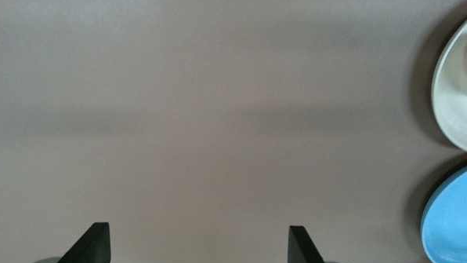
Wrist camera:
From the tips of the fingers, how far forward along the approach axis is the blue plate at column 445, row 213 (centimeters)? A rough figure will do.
approximately 23 cm

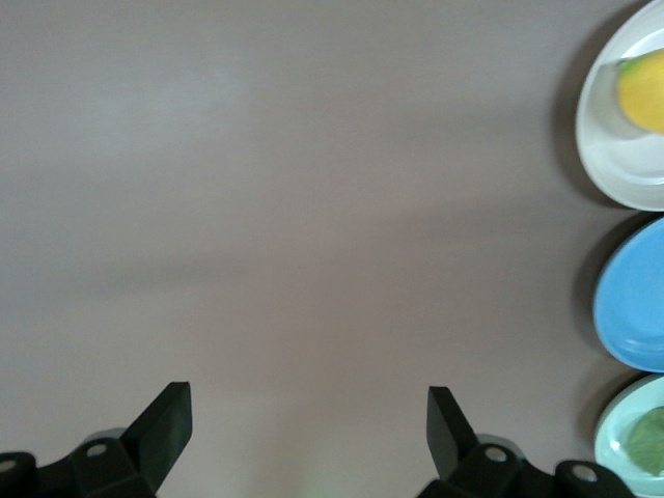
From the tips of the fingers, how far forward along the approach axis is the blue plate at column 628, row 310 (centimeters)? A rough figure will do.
approximately 27 cm

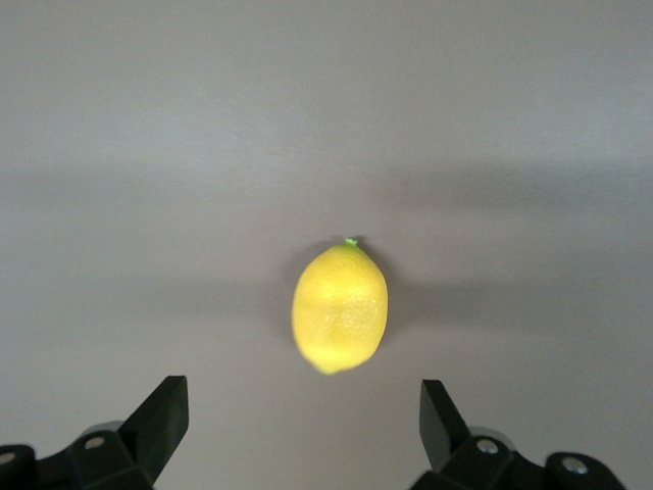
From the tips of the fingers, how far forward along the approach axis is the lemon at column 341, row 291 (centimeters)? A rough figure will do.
approximately 7 cm

